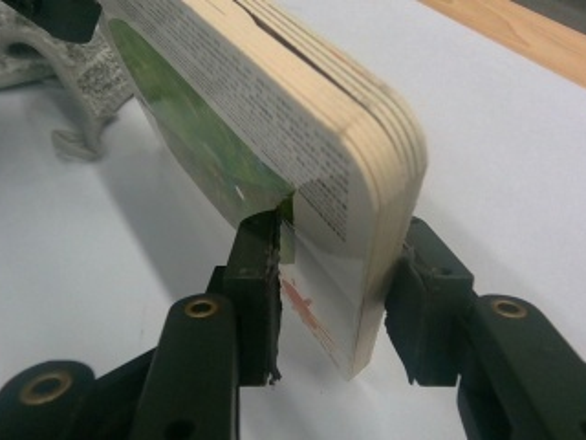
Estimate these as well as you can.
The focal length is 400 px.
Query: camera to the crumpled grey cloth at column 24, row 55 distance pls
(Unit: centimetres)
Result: 28
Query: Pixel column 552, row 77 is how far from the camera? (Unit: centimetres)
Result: 27
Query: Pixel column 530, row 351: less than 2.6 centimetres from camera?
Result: No
